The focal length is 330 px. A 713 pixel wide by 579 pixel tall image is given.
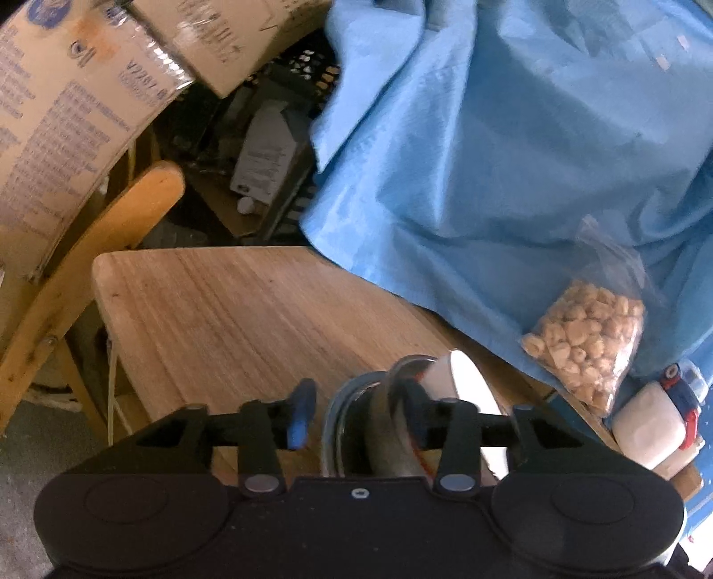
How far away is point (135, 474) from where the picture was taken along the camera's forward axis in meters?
0.052

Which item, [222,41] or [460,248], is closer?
[222,41]

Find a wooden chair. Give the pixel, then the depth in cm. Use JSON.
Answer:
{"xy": [112, 232], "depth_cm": 24.5}

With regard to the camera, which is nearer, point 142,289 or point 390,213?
point 142,289

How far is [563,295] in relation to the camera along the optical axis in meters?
0.378

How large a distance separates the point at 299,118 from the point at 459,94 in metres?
0.232

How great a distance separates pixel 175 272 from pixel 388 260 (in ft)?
0.928

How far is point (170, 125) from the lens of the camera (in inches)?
18.89

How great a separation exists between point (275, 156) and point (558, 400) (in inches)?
23.40

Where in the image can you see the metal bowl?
(379, 428)

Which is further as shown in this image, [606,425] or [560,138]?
[606,425]

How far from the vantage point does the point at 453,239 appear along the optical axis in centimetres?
44.8

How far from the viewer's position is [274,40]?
25.0cm

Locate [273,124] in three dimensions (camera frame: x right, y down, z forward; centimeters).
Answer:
(-12.4, -26.3, 41.7)

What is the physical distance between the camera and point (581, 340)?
1.061 feet

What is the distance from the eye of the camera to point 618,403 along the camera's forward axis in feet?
1.183

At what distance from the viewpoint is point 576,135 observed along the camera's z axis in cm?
29.4

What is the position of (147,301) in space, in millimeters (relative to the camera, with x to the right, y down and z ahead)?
(-133, -3, 178)

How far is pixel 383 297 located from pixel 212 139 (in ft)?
1.441
